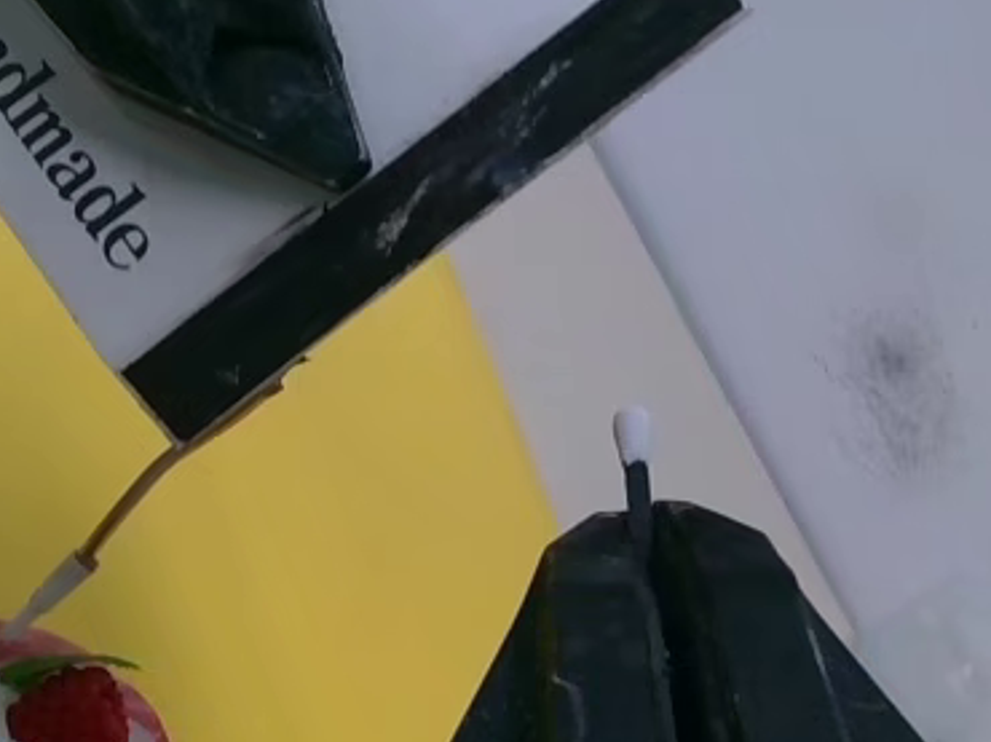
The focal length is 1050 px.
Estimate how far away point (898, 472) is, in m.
0.672
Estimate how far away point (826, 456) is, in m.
0.704
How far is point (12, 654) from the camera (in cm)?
19.5
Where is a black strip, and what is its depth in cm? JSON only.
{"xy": [673, 6], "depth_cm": 12.0}
